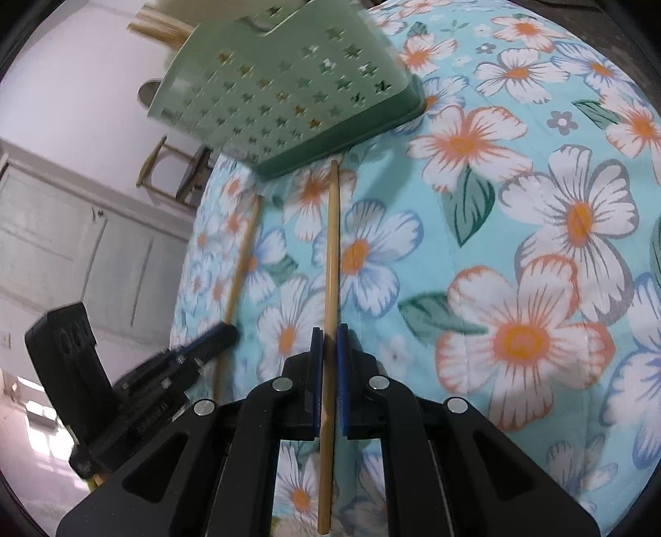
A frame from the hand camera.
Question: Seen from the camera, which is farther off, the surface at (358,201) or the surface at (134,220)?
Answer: Between the surface at (358,201) and the surface at (134,220), the one lying at greater depth is the surface at (134,220).

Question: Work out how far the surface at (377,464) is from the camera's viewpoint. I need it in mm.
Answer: The scene depth at the surface at (377,464) is 88 mm.

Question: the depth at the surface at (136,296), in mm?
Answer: In camera coordinates, the surface at (136,296) has a depth of 1370 mm.

